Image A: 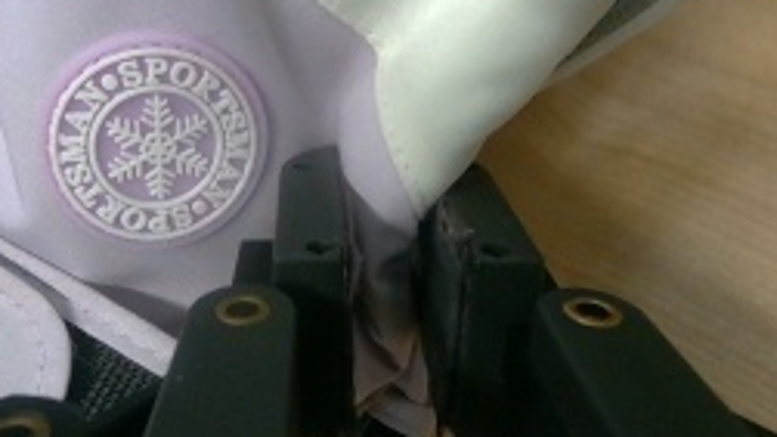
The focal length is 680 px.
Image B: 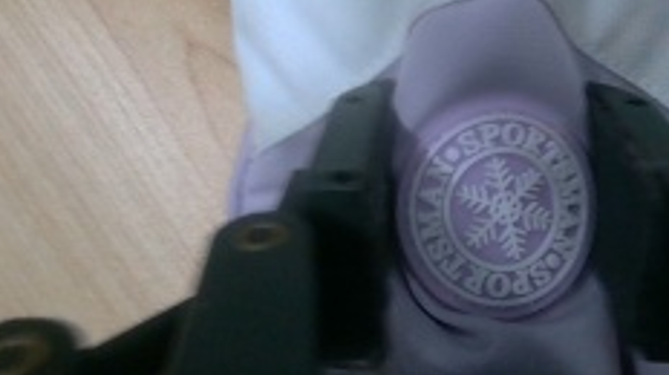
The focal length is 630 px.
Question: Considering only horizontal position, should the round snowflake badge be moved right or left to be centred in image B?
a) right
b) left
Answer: b

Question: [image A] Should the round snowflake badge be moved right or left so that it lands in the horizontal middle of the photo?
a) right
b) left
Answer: a

